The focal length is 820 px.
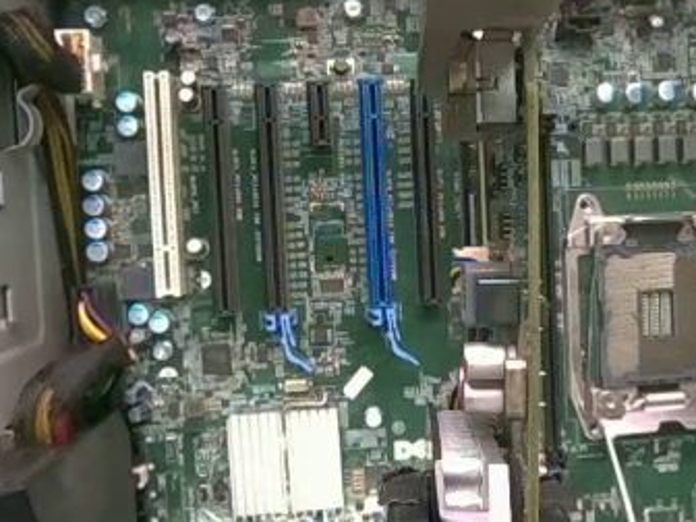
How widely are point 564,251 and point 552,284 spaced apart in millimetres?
15

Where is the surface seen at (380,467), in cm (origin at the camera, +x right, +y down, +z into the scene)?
(1.4, 8.5, 33.6)

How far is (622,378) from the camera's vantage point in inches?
13.13

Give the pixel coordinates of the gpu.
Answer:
(485, 369)

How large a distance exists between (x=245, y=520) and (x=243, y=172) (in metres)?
0.14

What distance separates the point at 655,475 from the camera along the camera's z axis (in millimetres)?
339

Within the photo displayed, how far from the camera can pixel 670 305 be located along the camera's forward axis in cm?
33.4

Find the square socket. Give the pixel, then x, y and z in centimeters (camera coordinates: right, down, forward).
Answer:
(651, 307), at (12.8, 2.0, 33.3)

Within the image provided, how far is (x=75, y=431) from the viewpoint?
27.2 centimetres

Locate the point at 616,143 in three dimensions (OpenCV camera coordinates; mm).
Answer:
(111, -48, 328)

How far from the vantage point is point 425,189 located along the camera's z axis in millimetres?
330

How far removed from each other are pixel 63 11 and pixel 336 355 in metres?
0.17

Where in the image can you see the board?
(324, 431)

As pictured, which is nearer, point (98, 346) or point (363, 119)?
point (98, 346)

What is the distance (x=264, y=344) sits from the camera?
332 millimetres

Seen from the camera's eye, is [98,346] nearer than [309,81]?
Yes

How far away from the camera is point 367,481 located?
0.34m

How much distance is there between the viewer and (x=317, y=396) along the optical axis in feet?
1.09

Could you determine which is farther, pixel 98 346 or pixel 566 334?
pixel 566 334
